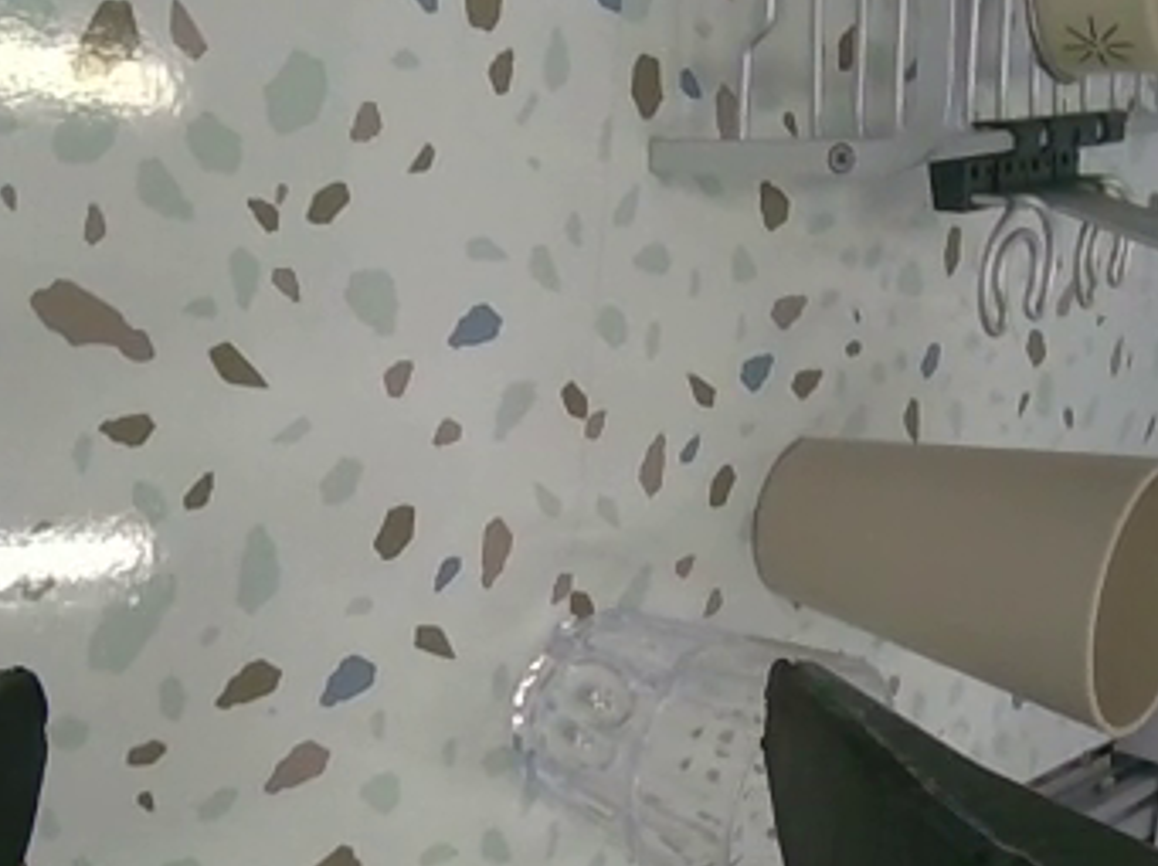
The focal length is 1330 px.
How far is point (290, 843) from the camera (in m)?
0.356
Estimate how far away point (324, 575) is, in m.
0.349
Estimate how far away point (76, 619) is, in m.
0.302
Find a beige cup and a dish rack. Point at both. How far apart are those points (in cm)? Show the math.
Beige cup: at (1044, 572), depth: about 39.0 cm
Dish rack: at (884, 62), depth: about 48.4 cm
Difference in the image plane: about 18.0 cm
Depth difference = 48.4 - 39.0 = 9.4 cm
Distance = sqrt(difference in the image plane^2 + depth difference^2) = sqrt(18.0^2 + 9.4^2) = 20.3 cm
